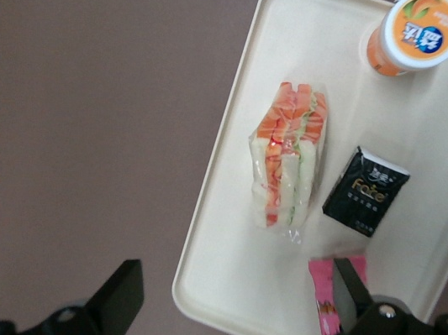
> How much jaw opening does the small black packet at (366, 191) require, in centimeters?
5.2
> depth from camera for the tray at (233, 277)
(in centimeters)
36.4
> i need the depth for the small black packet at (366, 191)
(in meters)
0.301
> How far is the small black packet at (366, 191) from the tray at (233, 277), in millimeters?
177
